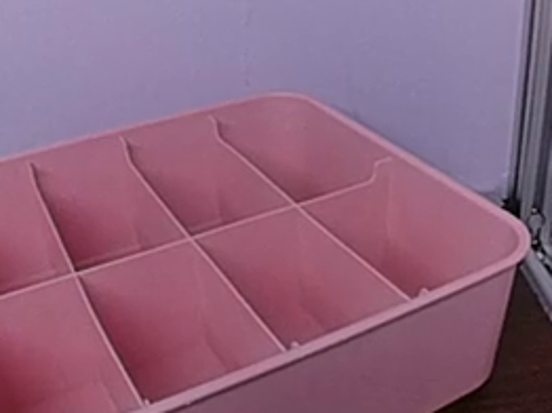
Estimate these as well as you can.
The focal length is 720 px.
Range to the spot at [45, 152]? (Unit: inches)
16
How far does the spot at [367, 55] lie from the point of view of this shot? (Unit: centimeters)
48
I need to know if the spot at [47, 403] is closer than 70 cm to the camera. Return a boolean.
true
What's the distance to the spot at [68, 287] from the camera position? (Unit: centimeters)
32
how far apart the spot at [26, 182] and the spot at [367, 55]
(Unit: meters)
0.24
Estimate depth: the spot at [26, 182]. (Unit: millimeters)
409
